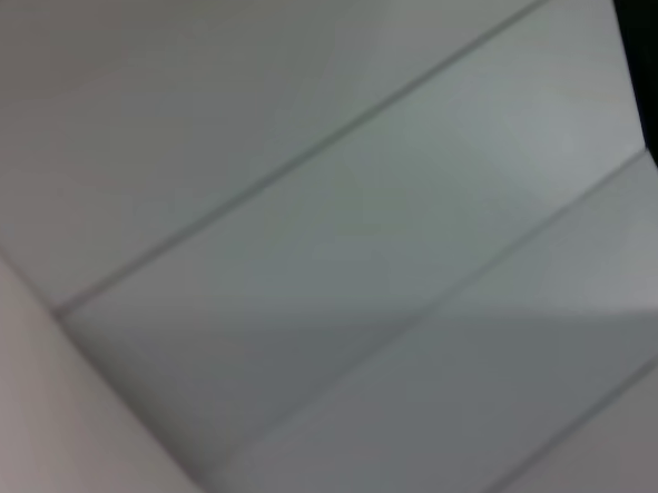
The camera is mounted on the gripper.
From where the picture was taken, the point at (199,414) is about 103.0 centimeters away.
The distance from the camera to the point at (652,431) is 135.1 centimeters.
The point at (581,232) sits 120.8 centimeters from the camera.
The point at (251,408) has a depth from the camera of 105.6 centimeters.
